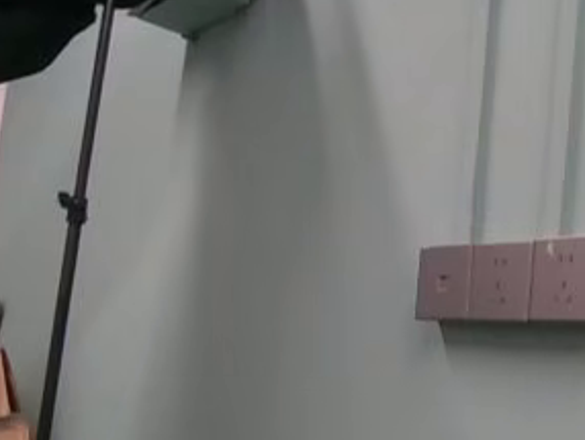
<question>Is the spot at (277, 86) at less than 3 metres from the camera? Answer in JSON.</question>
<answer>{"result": true}</answer>
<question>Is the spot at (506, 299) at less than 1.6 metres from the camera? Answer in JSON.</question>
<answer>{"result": true}</answer>
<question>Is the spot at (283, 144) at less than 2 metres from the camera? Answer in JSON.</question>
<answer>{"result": true}</answer>
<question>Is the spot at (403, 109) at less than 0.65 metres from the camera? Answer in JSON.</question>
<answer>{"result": false}</answer>
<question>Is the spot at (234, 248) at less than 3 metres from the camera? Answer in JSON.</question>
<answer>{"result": true}</answer>
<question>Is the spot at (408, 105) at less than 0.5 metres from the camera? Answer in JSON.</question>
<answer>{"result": false}</answer>
